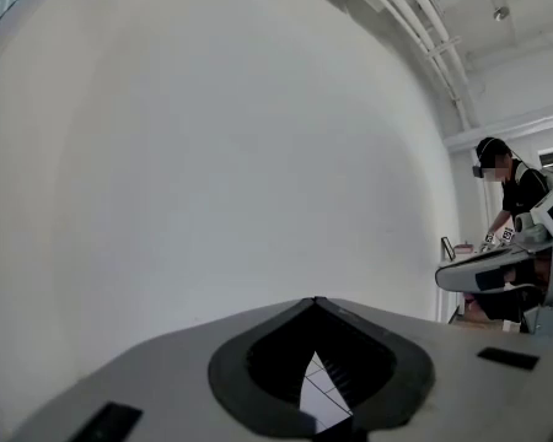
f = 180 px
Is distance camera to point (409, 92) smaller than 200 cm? yes
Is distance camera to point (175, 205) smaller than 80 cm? yes
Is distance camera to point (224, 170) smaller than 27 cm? no
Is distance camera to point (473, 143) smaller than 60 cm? no
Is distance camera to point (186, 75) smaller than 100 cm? yes
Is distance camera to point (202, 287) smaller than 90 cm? yes
